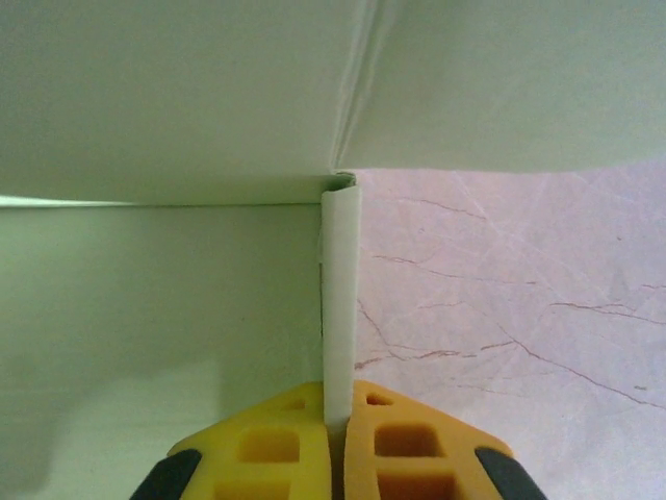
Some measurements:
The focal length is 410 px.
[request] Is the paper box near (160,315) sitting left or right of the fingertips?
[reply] left
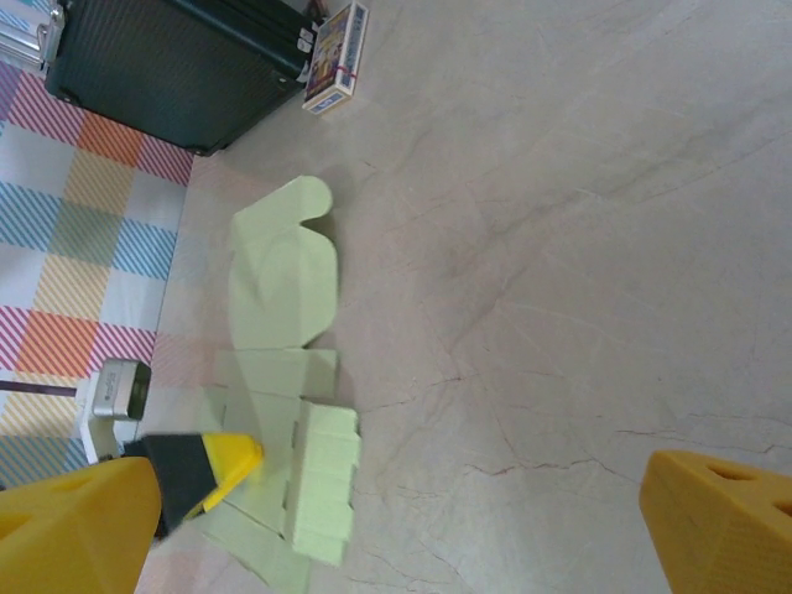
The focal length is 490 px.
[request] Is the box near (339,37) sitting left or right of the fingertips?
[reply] left
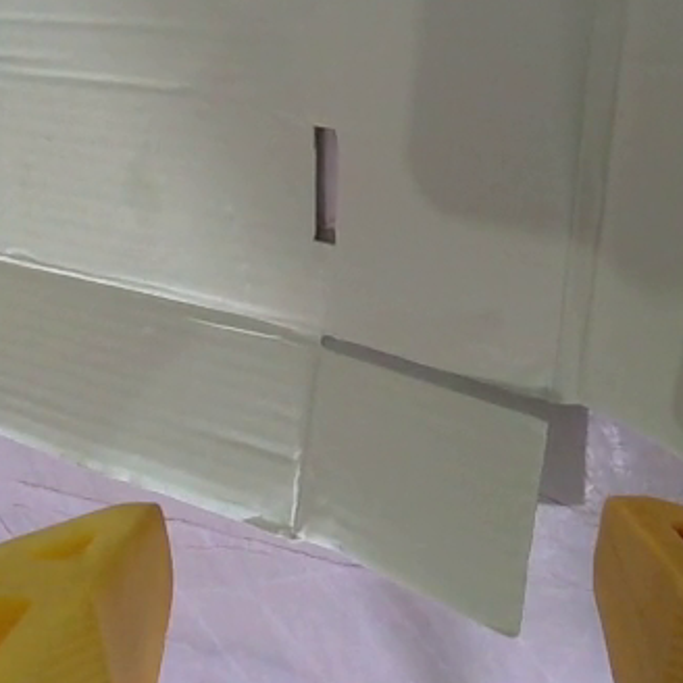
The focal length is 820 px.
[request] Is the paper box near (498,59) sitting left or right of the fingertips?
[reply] right
